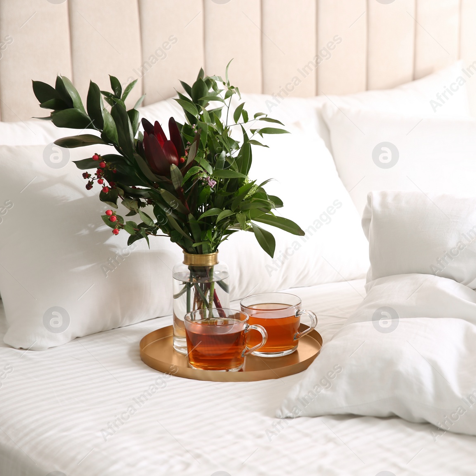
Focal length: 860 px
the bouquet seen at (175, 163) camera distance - 1.24m.
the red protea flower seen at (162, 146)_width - 0.06m.
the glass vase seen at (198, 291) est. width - 0.09m.
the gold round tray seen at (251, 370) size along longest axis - 0.26m.
